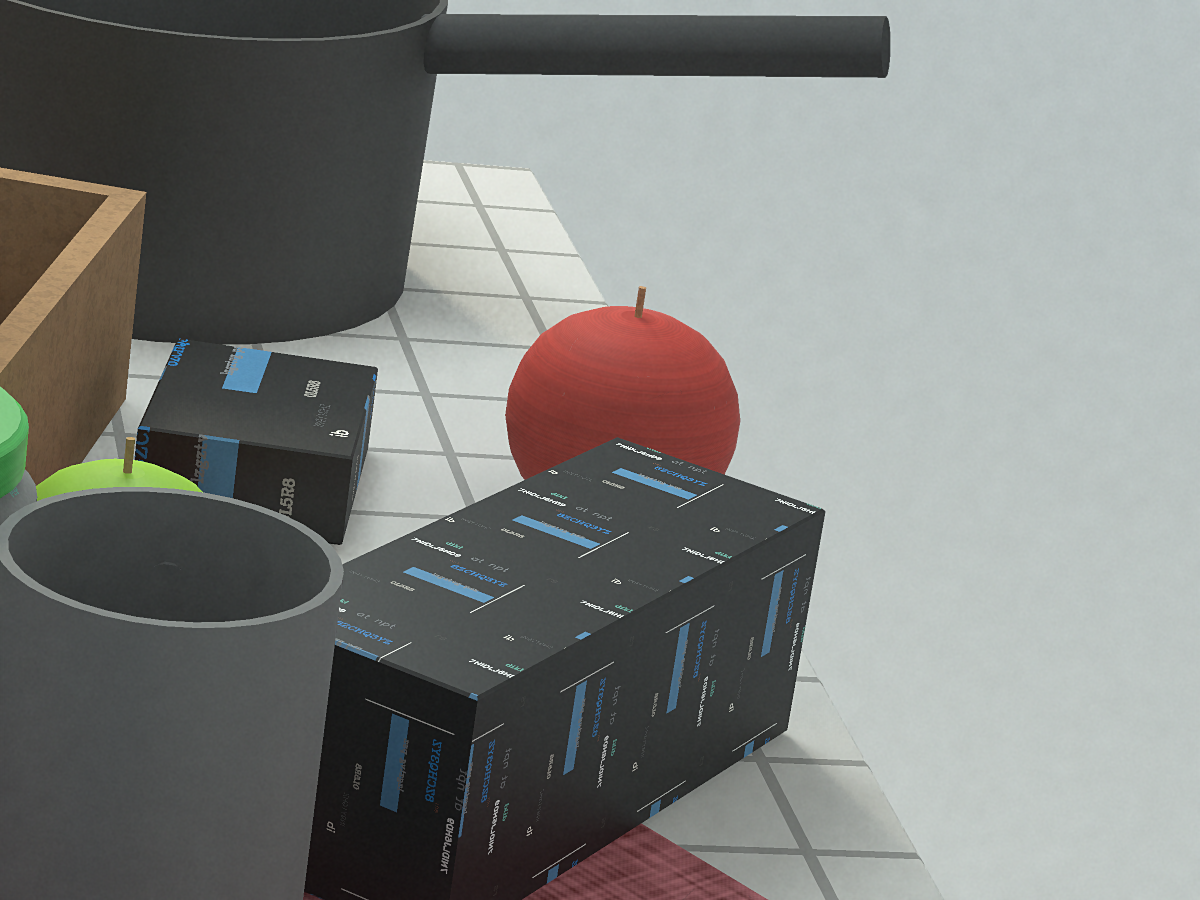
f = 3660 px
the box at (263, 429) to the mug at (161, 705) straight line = 0.352 m
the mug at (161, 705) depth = 0.819 m
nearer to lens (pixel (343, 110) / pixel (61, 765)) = Pixel (61, 765)
